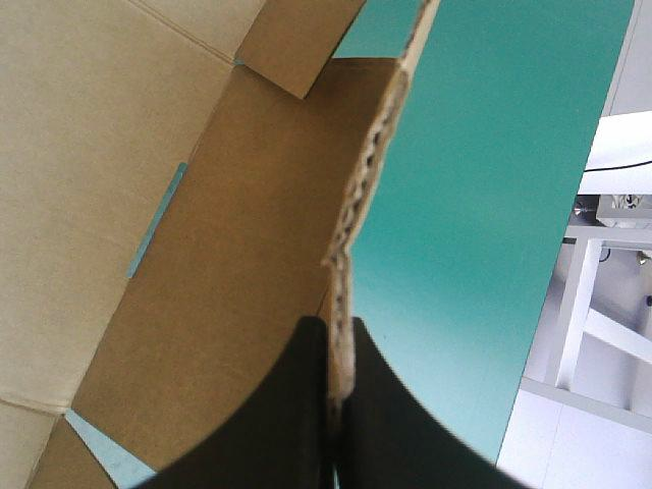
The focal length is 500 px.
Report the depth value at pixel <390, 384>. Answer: ~0.088 meters.
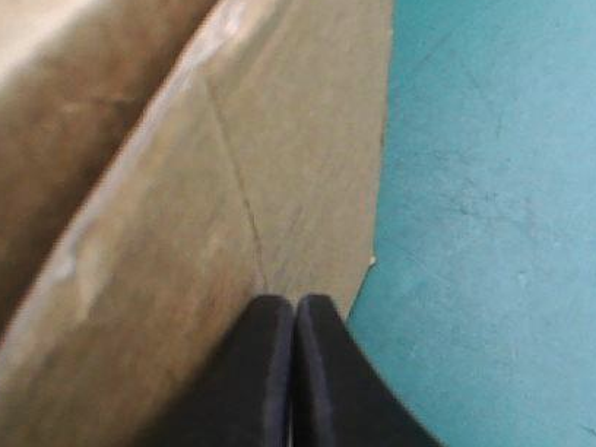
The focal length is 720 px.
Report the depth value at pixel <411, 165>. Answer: ~0.255 meters.
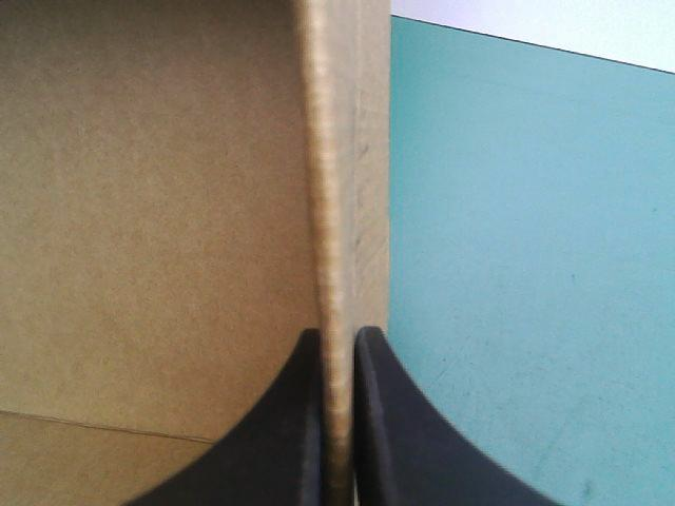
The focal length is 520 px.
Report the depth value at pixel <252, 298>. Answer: ~0.177 meters.
